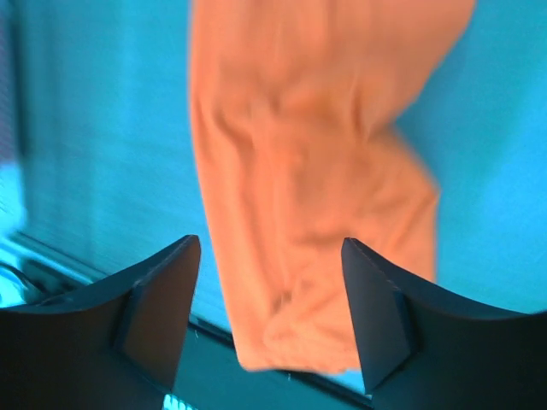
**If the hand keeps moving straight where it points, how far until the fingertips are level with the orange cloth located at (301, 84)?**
About 14.4 cm, forward only.

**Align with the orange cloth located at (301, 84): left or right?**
Right, judging by the image.

